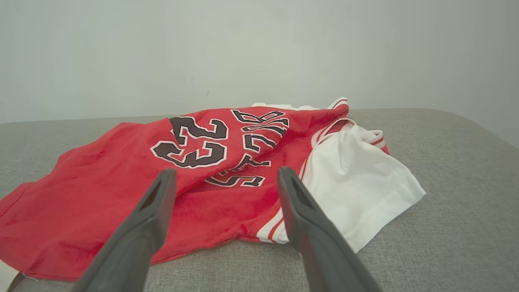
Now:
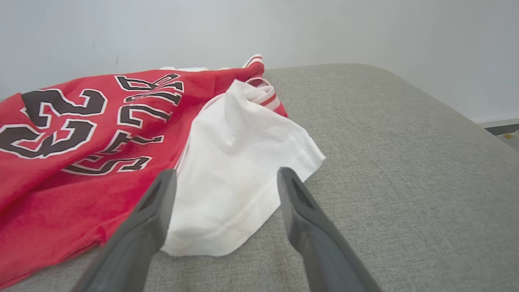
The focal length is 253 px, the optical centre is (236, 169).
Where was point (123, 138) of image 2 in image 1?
[247, 160]
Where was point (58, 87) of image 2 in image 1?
[192, 115]
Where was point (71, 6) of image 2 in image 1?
[182, 48]
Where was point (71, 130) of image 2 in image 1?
[209, 149]
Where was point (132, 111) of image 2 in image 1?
[253, 139]
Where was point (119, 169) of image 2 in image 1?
[242, 184]
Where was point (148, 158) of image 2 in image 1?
[262, 177]
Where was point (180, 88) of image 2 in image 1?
[286, 124]
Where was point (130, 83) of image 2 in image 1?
[243, 116]
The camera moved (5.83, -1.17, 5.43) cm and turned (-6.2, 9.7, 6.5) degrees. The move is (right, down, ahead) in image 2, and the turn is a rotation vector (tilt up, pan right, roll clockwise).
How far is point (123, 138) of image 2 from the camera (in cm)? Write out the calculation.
Same point in image 1: (247, 160)
Lens distortion: small
Without the rotation = (247, 160) rotated by (6.2, -9.7, -6.5) degrees = (201, 133)
Shift in x = 201 - 123 = 78 px
Pixels from centre = 201 - 236 = -35 px
Depth = (focal length × move right - pixels from centre × move ahead) / shift = (253 × 5.83 - (-35) × 5.43) / 78 = (1474.99 - (-190.05)) / 78 = 1665.04 / 78 = 21.3 cm
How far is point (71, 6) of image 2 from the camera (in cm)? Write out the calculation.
Same point in image 1: (182, 48)
Lens distortion: too large to triangulate
Estimated depth ≈ 46.1 cm
